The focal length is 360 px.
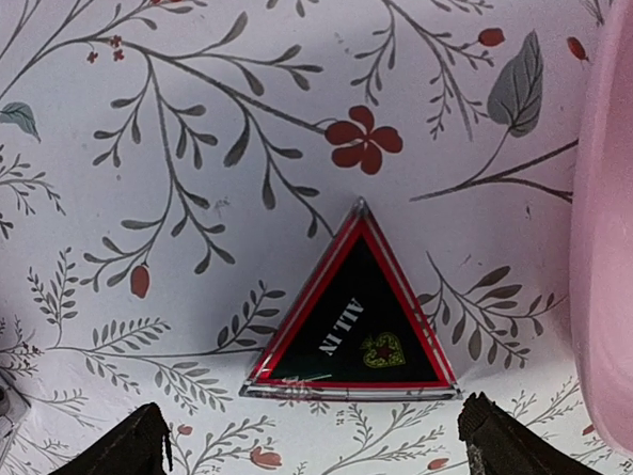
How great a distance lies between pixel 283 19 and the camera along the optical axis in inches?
3.42

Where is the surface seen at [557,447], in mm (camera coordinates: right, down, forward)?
(102, 88, 112)

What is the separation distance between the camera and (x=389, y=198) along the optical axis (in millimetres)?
96

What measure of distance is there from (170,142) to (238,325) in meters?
0.058

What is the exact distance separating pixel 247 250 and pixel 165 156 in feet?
0.118

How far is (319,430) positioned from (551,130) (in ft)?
0.399

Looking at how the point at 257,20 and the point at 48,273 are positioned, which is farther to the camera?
the point at 48,273

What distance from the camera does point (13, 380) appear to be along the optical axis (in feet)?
0.403

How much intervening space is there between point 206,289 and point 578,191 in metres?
0.105

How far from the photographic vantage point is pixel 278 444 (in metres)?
0.116

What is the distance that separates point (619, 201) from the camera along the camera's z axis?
0.277 feet

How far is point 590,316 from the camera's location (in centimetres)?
6.9

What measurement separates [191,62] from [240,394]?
0.343 ft

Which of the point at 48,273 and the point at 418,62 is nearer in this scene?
the point at 418,62

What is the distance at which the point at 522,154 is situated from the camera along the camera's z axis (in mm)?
90

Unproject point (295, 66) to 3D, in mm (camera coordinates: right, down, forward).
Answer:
(-6, -45, 90)

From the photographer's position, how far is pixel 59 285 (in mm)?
109

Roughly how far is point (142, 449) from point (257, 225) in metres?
0.069

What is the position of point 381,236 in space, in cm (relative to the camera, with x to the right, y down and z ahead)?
(1.8, 0.0, 9.7)

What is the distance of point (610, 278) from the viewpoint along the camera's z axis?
0.089 m
